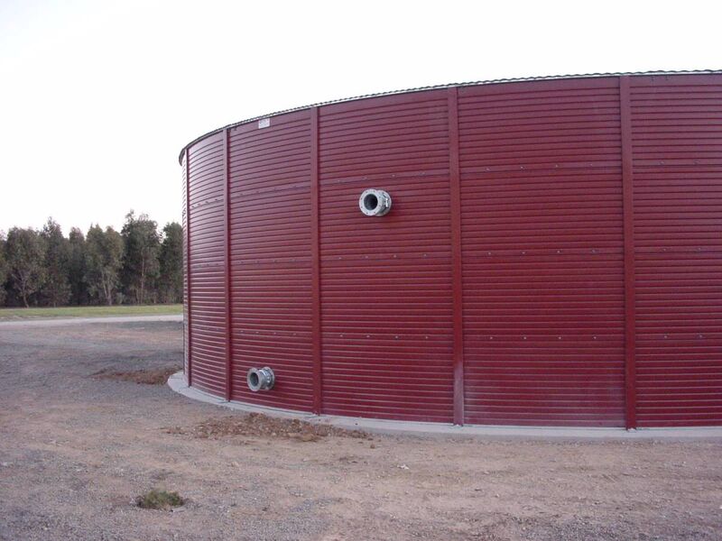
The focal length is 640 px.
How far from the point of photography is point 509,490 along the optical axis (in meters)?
6.54

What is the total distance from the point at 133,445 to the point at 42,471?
1.40 metres

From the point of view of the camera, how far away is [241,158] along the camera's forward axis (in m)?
11.4

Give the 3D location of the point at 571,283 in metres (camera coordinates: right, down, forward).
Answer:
(2.94, 0.18, 8.89)

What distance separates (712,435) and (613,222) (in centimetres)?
310

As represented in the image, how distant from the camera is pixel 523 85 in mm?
9102

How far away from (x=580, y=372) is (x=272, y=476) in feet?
14.7

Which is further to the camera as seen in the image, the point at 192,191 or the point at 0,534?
the point at 192,191

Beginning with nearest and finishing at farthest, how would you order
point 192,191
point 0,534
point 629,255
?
point 0,534 < point 629,255 < point 192,191

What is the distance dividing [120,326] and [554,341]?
2852 centimetres

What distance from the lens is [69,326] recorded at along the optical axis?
107 feet

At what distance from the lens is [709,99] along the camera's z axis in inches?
349

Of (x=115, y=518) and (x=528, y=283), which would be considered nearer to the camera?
(x=115, y=518)

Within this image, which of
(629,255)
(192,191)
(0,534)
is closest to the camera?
(0,534)

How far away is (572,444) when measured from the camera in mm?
8359

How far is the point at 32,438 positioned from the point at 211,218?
16.3 ft

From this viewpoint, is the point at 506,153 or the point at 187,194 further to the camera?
the point at 187,194

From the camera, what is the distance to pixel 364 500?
629 centimetres

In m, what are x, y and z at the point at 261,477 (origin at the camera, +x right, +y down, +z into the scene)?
(-1.11, 2.31, 7.11)

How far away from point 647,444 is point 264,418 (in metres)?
5.54

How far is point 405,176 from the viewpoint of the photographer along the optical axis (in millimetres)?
9602

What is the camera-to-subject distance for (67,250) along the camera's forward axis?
59.0 meters

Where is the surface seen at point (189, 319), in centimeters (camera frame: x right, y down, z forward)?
(-361, 103, 1339)
